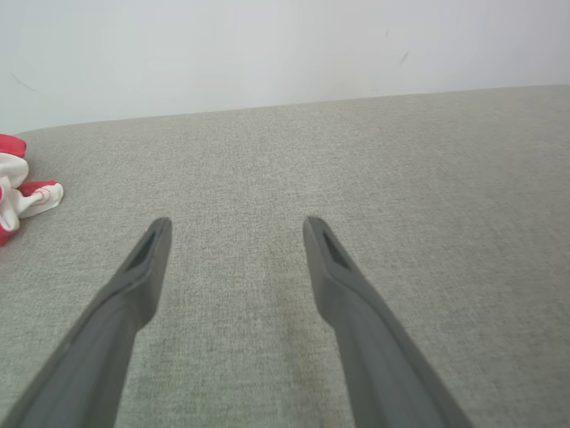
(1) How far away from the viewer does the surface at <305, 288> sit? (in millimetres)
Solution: about 156 millimetres
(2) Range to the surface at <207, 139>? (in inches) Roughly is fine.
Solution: about 11 inches
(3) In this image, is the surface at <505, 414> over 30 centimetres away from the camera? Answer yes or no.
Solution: no
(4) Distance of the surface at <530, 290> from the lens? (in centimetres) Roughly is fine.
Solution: about 16 centimetres
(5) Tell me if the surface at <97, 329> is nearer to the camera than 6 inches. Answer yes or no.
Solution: yes
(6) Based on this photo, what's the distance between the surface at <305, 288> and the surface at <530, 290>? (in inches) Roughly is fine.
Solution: about 4 inches
